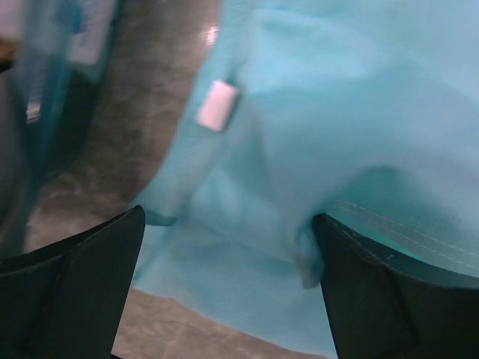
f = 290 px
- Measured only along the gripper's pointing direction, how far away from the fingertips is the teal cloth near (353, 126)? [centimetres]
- 3.3 cm
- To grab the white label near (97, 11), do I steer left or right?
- left
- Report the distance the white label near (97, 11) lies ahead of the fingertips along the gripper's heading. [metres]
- 0.062 m
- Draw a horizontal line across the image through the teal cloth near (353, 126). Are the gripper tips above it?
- no
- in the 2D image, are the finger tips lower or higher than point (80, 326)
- higher
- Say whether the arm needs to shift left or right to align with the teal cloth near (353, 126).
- right
